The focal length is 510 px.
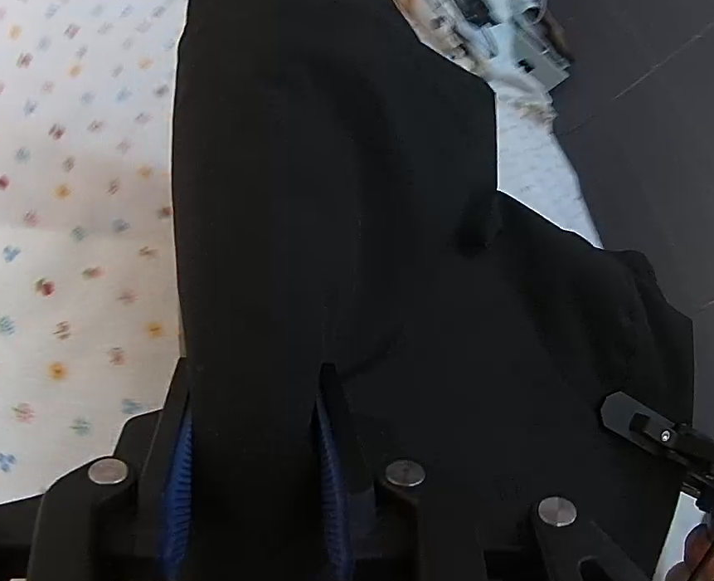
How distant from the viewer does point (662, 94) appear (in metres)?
1.245

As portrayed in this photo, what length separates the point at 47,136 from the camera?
20.7 centimetres

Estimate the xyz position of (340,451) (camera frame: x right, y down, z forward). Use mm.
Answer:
(-2, 29, 89)

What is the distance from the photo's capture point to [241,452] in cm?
10.1

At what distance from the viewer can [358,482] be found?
8.1cm

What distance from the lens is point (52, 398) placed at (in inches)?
6.51

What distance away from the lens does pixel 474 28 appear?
0.621 metres

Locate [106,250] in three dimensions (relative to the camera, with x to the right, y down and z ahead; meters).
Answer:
(-0.110, -0.017, 0.207)

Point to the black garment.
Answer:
(338, 183)

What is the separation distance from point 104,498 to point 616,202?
61.06 inches

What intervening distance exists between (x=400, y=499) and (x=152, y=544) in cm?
3.9

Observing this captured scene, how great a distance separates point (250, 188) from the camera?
113 mm

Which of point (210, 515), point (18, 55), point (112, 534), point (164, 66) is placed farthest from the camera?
point (164, 66)

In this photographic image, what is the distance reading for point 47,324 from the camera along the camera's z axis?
175mm

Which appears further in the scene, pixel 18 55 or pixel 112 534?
pixel 18 55

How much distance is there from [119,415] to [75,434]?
2.1 cm

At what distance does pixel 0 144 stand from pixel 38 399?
0.401 ft

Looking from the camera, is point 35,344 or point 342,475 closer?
point 342,475
